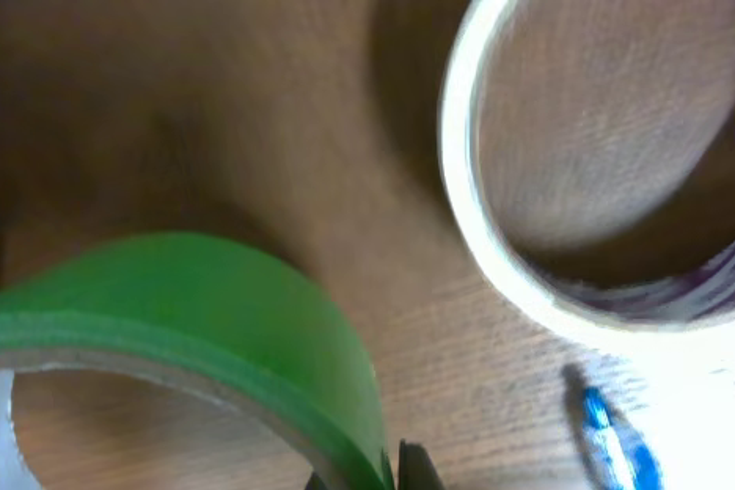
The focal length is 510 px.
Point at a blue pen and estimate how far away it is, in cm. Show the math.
Location: (627, 473)
Edge pixels: (600, 484), (655, 464)
Span in pixels = sqrt((655 - 600)^2 + (484 - 464)^2) = 59 px
True span: about 1.6 cm
Depth = focal length * true span / span in pixels = 510 * 1.6 / 59 = 13.8 cm
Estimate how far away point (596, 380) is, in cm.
13.7
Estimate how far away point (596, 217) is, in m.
0.123
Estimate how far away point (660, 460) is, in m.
0.143
